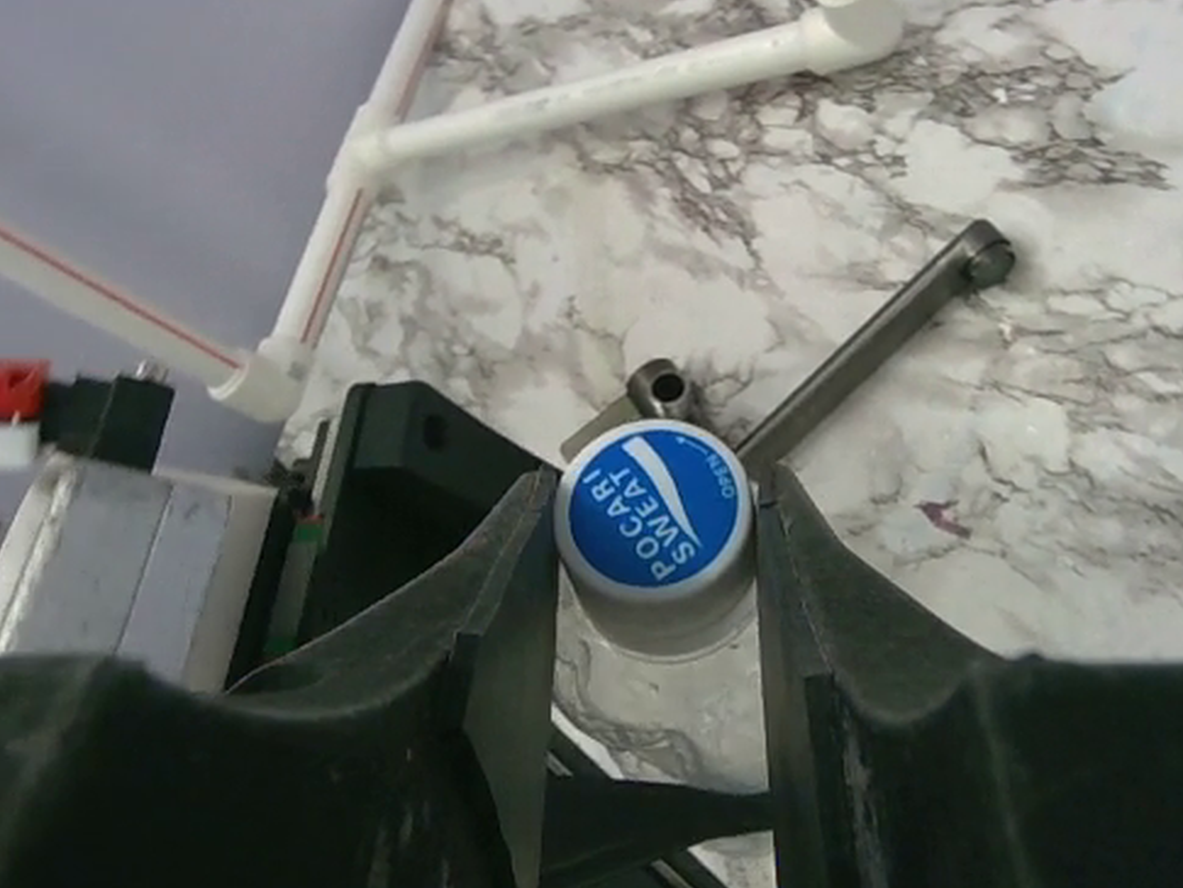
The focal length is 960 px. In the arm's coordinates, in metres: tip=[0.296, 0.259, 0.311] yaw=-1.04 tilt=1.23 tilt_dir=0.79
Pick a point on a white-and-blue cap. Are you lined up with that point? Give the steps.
White-and-blue cap: pixel (654, 498)
Spot straight below the gripper: (667, 490)
Error right in the image ≈ 0.007 m
Error up in the image ≈ -0.003 m
Image right, in the arm's axes = (cos(yaw), sin(yaw)) = (cos(-1.04), sin(-1.04)) = (0.506, -0.862)
Image up, in the arm's axes = (-sin(yaw), cos(yaw)) = (0.862, 0.506)
Move = error right × image right + error up × image up = 0.007 × (0.506, -0.862) + (-0.003) × (0.862, 0.506) = (0.001, -0.008) m
New position = tip + move = (0.296, 0.259) + (0.001, -0.008) = (0.297, 0.251) m
Distance to move = √(0.001² + (-0.008)²) = 0.008 m
Lined up (within 0.02 m)? 0.008 < 0.02, so yes
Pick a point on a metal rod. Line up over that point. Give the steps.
Metal rod: pixel (874, 354)
Spot straight below the gripper: (667, 490)
Error right in the image ≈ -0.098 m (measured in the arm's xy plane; from this camera angle, the point appears right of the landing spot)
Error up in the image ≈ 0.104 m
Image right, in the arm's axes = (cos(yaw), sin(yaw)) = (cos(-1.04), sin(-1.04)) = (0.506, -0.862)
Image up, in the arm's axes = (-sin(yaw), cos(yaw)) = (0.862, 0.506)
Move = error right × image right + error up × image up = -0.098 × (0.506, -0.862) + 0.104 × (0.862, 0.506) = (0.040, 0.137) m
New position = tip + move = (0.296, 0.259) + (0.040, 0.137) = (0.336, 0.396) m
Distance to move = √(0.040² + 0.137²) = 0.143 m
Lined up before the move (within 0.02 m)? 0.143 ≥ 0.02, so no
